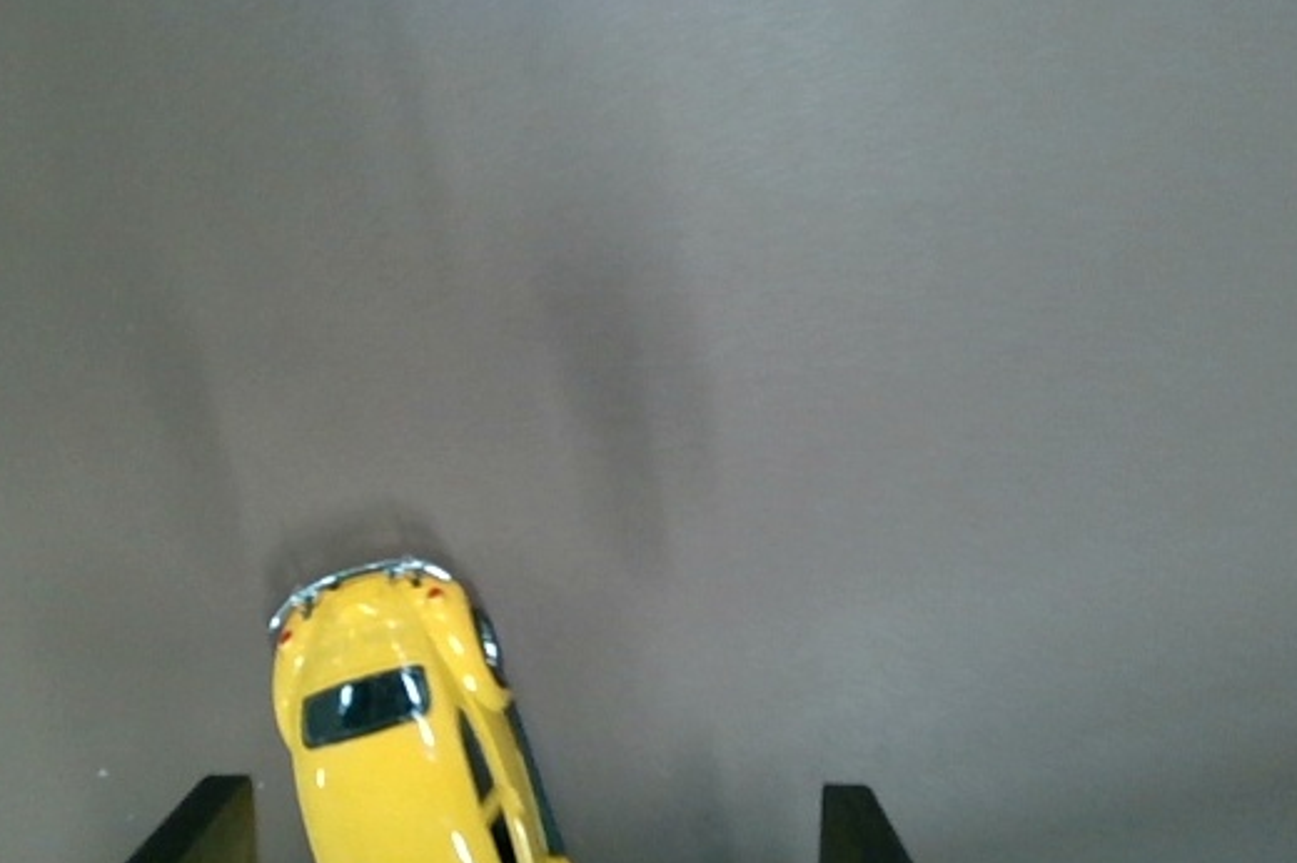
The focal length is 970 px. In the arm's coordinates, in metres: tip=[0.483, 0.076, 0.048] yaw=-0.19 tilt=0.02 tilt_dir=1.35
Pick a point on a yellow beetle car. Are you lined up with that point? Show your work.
Yellow beetle car: at (425, 809)
Going straight down, the gripper lands at: (559, 693)
Error right in the image ≈ -0.025 m
Error up in the image ≈ -0.012 m
Image right, in the arm's axes = (cos(yaw), sin(yaw)) = (cos(-0.19), sin(-0.19)) = (0.982, -0.189)
Image up, in the arm's axes = (-sin(yaw), cos(yaw)) = (0.189, 0.982)
Move = error right * image right + error up * image up = -0.025 * (0.982, -0.189) + (-0.012) * (0.189, 0.982) = (-0.027, -0.007) m
New position = tip + move = (0.483, 0.076) + (-0.027, -0.007) = (0.456, 0.069) m
Distance to move = sqrt((-0.027)^2 + (-0.007)^2) = 0.028 m
Lined up (within 0.02 m)? 0.028 >= 0.02, so no
